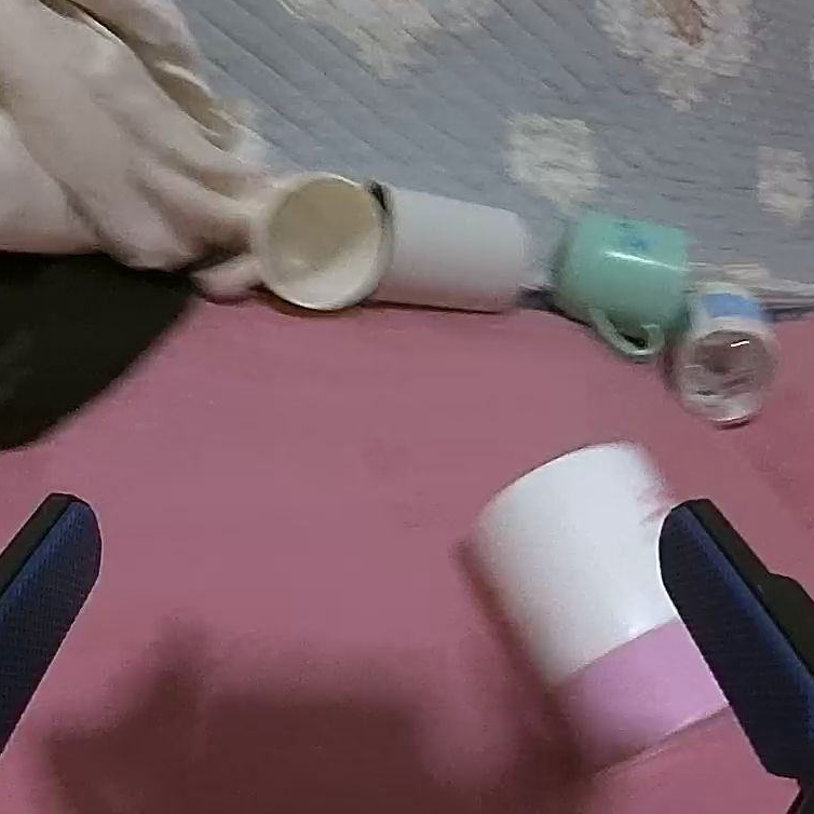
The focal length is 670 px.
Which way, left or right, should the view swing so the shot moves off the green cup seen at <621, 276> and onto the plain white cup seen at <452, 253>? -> Left.
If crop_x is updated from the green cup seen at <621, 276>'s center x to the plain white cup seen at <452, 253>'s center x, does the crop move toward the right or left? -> Left.
